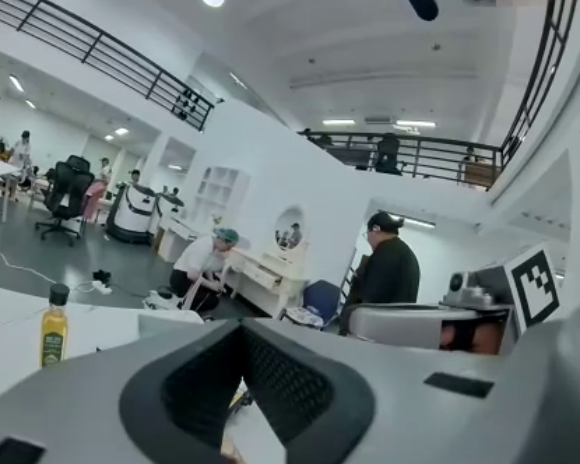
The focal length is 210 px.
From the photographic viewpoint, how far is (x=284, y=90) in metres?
5.512

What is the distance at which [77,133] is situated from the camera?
2.920 m

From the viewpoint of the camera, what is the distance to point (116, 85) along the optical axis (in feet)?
8.336

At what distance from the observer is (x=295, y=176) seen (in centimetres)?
304.2

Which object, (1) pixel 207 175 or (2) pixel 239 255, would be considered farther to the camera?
(1) pixel 207 175

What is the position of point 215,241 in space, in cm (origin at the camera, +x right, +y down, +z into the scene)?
(-71.1, 9.8, 195.8)

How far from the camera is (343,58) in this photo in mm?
4160

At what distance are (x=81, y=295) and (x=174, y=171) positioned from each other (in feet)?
13.293

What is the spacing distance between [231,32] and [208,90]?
1564mm

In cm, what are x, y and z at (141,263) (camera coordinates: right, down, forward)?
(-208.8, 50.6, 255.2)

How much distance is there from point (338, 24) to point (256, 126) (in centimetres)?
305.4

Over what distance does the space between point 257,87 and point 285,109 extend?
3.845 ft

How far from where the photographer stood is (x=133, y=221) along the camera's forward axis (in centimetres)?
301.0

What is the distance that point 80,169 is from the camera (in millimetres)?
1656

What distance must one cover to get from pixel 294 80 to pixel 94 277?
6.524m

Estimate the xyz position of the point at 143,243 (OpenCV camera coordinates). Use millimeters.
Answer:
(-2655, 276, 3278)

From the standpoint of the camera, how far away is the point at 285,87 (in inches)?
216.35

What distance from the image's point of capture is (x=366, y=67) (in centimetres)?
421.5

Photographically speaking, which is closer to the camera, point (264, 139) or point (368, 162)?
point (264, 139)

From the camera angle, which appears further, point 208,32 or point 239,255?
point 208,32

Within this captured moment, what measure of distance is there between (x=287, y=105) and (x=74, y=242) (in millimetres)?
6312
